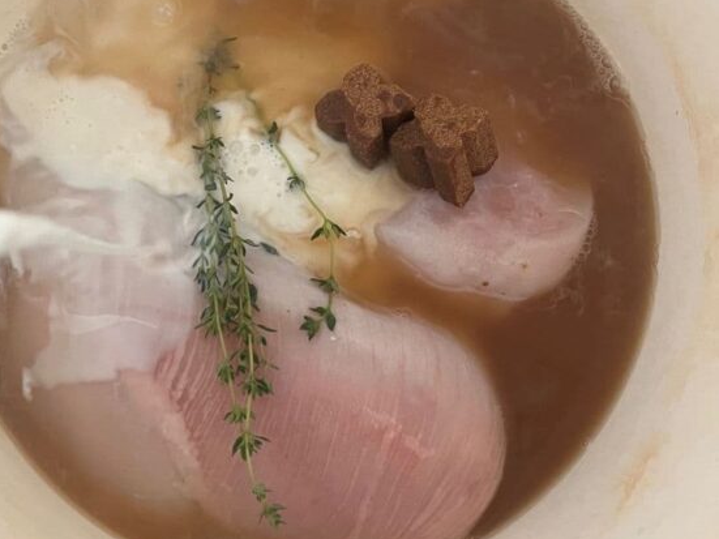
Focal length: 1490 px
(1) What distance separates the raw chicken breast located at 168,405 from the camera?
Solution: 0.415 meters.
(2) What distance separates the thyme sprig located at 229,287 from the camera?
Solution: 0.411 meters.
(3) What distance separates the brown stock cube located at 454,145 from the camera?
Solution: 0.401 meters.
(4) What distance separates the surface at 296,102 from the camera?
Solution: 0.446 meters.
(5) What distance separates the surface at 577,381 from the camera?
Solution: 0.429 meters.
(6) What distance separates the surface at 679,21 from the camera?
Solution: 0.412 meters.
